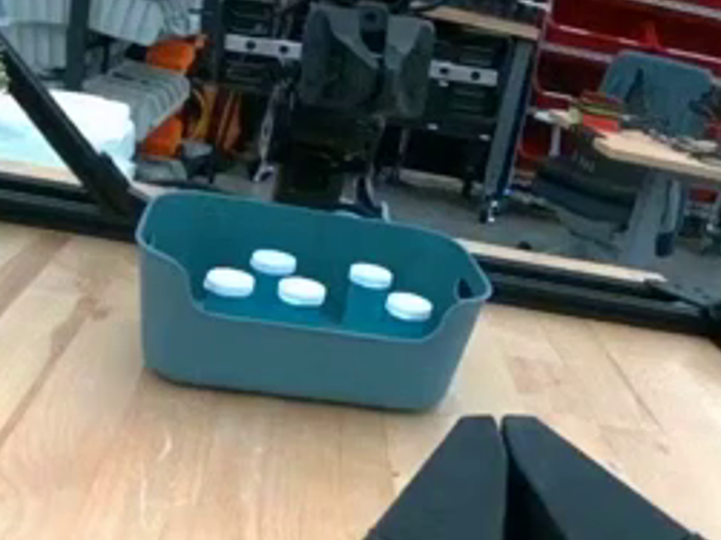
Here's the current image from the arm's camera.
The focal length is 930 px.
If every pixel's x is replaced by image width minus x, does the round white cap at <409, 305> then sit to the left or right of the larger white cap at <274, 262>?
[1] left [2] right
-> 1
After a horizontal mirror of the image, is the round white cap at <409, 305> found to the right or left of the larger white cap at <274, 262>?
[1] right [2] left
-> 2
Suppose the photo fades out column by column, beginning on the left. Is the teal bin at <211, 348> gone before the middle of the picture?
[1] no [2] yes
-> 2
